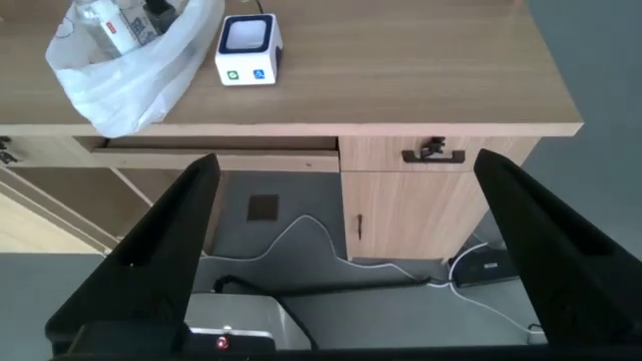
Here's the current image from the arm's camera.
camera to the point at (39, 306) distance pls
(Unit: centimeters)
97.5 centimeters
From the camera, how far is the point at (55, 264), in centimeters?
103.9 centimeters
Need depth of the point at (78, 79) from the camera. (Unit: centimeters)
44.3 centimeters
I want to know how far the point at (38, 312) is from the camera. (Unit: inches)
38.1 inches
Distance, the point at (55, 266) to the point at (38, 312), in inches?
5.5 inches
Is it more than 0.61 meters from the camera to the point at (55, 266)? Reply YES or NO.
YES
